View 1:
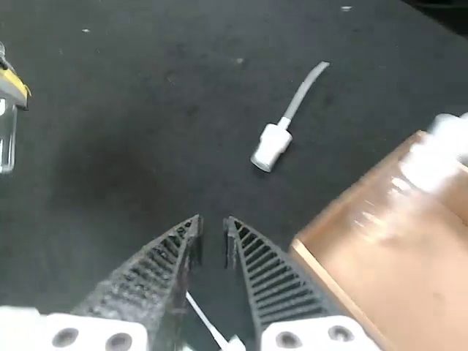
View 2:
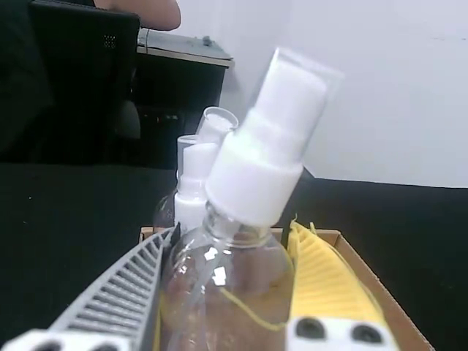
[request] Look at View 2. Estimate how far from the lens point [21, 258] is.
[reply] 0.257 meters.
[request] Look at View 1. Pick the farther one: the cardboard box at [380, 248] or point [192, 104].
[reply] Point [192, 104].
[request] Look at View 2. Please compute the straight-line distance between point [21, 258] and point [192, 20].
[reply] 1.660 meters.
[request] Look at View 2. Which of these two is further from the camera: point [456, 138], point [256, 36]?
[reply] Point [256, 36].
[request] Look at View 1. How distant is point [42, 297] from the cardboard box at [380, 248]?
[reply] 0.297 meters.
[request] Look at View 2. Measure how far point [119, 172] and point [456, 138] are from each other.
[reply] 0.703 meters.
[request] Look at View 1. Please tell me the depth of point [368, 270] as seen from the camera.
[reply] 0.278 meters.
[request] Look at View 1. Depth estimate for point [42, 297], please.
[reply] 0.294 meters.
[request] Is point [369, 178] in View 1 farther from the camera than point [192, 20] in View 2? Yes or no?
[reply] No.
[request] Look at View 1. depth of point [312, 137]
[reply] 0.325 meters.
